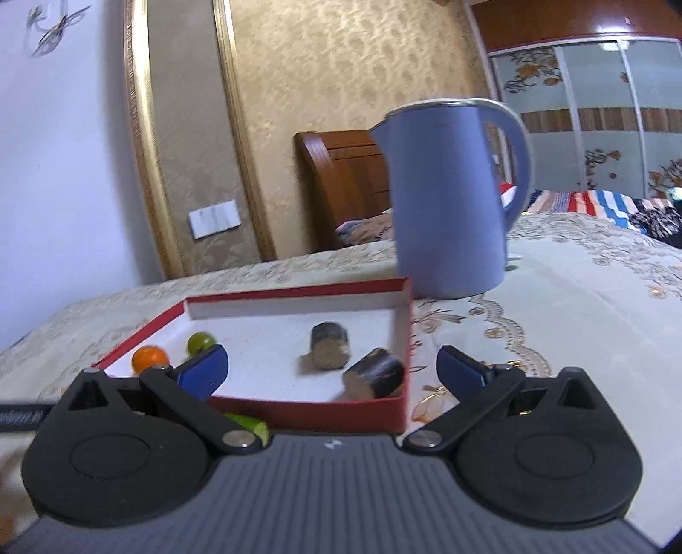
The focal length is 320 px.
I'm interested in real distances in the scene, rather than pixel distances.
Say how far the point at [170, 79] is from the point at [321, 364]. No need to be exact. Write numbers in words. one thousand eighty-nine millimetres
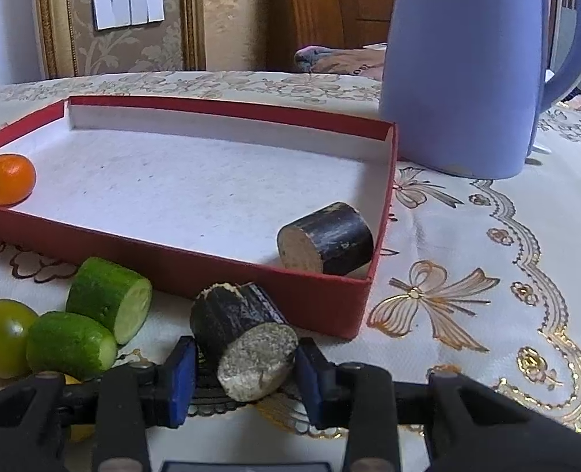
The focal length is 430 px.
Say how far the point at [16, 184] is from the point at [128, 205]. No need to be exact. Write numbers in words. eighty-seven millimetres
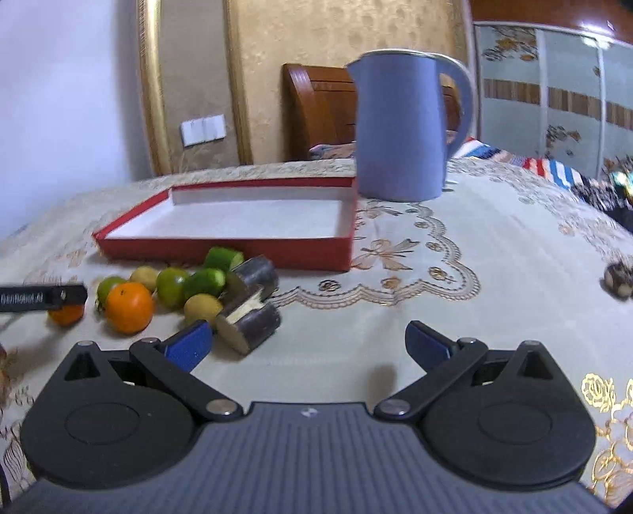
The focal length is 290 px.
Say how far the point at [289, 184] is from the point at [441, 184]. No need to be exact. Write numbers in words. two hundred forty-three millimetres
